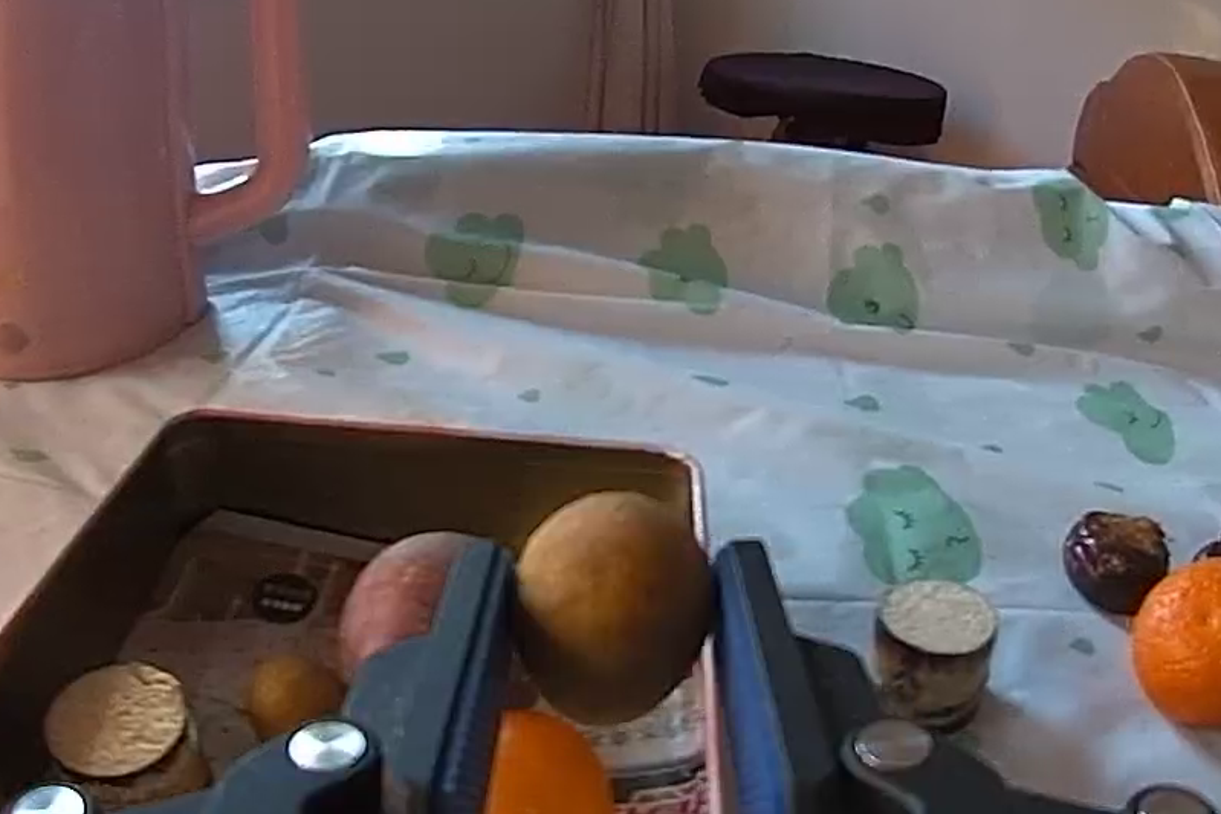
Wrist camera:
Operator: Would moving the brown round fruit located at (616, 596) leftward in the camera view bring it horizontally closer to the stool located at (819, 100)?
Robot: no
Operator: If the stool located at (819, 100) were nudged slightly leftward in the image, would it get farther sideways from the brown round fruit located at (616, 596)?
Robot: no
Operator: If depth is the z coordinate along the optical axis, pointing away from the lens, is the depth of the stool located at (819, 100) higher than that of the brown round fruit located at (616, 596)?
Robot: yes
